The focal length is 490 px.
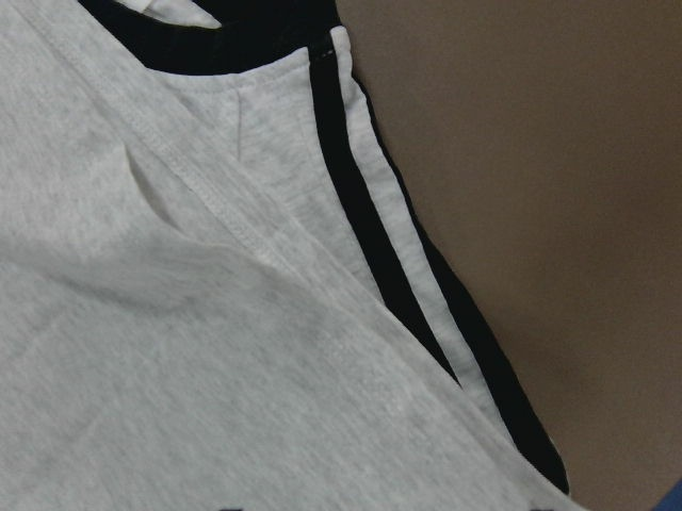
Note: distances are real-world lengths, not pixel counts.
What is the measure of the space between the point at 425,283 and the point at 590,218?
0.065 m

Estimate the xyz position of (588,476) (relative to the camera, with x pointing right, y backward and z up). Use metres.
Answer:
(0.087, -0.174, -0.079)

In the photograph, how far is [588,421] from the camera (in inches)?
6.92

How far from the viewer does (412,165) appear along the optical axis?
0.189 m

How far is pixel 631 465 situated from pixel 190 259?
0.576 feet

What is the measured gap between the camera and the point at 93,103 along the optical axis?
204mm

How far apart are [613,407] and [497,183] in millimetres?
90

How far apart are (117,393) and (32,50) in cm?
14.8

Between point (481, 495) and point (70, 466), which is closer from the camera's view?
point (481, 495)

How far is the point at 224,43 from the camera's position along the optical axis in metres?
0.200

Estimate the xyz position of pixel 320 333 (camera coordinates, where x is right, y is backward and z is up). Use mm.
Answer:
(-8, -186, -30)

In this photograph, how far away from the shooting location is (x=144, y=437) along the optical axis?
19.0cm

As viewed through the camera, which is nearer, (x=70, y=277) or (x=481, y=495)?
(x=481, y=495)

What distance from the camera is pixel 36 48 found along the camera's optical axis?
0.207 meters

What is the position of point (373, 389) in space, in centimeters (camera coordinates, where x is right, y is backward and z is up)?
(1.2, -18.2, -5.0)

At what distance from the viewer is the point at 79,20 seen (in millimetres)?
206

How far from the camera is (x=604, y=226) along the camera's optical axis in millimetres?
181

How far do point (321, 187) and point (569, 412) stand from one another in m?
0.123

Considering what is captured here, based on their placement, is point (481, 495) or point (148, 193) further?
point (148, 193)

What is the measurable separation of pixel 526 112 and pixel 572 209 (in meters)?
0.040

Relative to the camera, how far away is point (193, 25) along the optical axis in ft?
0.667
